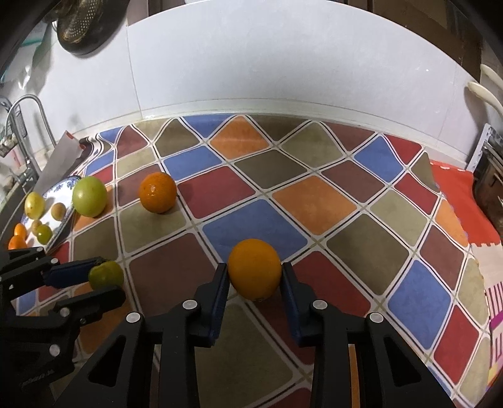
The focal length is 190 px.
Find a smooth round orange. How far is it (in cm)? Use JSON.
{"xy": [255, 272], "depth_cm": 10.5}
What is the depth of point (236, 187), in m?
0.21
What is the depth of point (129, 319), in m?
0.06
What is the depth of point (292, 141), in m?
0.26
